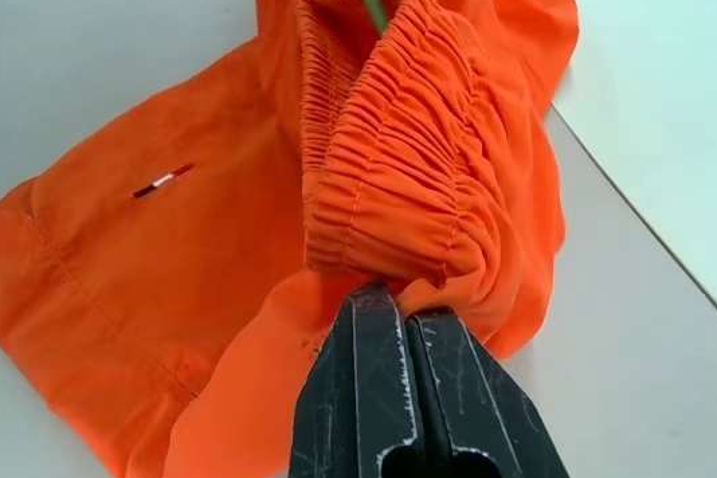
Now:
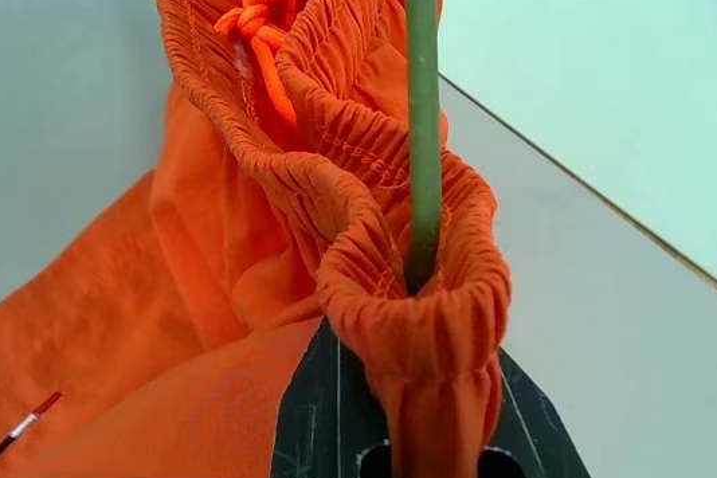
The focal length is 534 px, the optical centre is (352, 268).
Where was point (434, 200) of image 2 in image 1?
moved
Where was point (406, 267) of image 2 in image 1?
moved
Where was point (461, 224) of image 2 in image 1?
moved
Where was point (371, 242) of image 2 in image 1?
moved
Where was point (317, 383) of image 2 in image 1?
on the gripper
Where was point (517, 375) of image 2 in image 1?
on the gripper
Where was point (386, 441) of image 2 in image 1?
on the gripper
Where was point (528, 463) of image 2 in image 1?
on the gripper
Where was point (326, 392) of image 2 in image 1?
on the gripper
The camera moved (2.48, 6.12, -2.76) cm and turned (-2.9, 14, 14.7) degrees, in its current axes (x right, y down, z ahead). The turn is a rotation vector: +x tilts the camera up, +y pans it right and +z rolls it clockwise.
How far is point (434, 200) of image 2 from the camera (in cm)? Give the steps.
Match in image 1: it moved, so can't triangulate
Depth ~ 7.1 cm
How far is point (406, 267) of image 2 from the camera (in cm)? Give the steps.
Match in image 1: it moved, so can't triangulate
Depth ~ 7.3 cm
